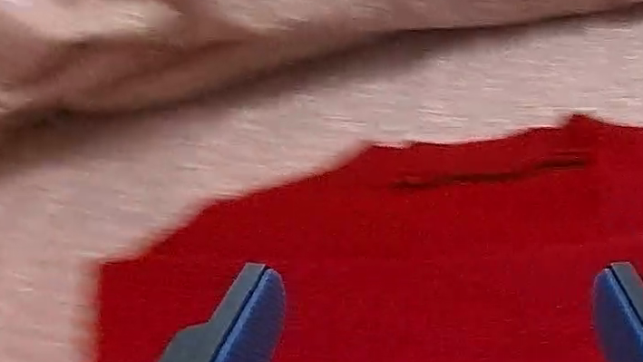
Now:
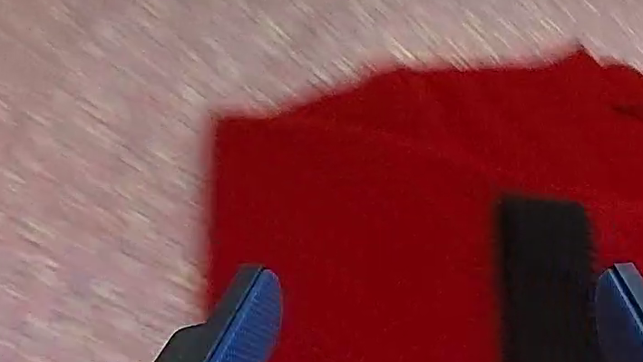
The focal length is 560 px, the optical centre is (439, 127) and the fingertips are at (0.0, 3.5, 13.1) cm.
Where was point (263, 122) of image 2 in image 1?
[127, 263]
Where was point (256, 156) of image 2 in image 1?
[116, 287]
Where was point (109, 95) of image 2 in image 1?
[33, 263]
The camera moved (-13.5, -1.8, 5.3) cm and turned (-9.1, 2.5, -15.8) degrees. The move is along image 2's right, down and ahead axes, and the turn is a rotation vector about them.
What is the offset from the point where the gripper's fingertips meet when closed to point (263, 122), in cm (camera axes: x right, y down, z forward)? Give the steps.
Match in image 1: (127, 263)
Lens distortion: too large to triangulate
Depth ~ 22.7 cm
Right of the camera ~ -7.4 cm
Down from the camera ~ -0.2 cm
From the fingertips = (right, down, depth) - fingertips = (-7.4, -0.2, 22.7) - (0.0, 3.5, 13.1) = (-7.4, -3.7, 9.6) cm
Between the fingers? no
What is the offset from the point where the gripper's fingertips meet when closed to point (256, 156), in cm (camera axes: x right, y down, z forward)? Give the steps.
Match in image 1: (116, 287)
Lens distortion: too large to triangulate
Depth ~ 21.7 cm
Right of the camera ~ -7.4 cm
Down from the camera ~ 1.2 cm
From the fingertips = (right, down, depth) - fingertips = (-7.4, 1.2, 21.7) - (0.0, 3.5, 13.1) = (-7.4, -2.3, 8.6) cm
Between the fingers? no
